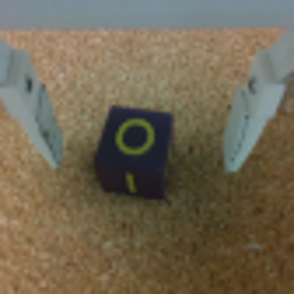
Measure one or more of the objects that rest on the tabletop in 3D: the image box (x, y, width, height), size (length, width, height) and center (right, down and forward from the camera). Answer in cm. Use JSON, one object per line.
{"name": "dark purple cube", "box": [94, 105, 78, 95], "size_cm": [3.7, 3.5, 3.4], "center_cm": [-0.5, 0.4, 19.7]}

